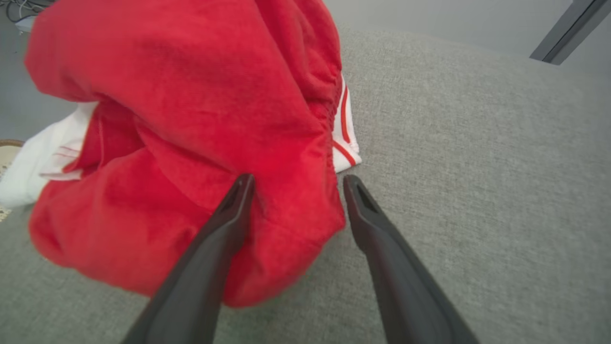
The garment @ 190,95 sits 10 cm from the camera.
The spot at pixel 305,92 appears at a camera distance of 11 cm.
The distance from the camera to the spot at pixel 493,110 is 18 cm.
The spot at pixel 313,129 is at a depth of 10 cm.
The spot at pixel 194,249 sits 7 cm from the camera.
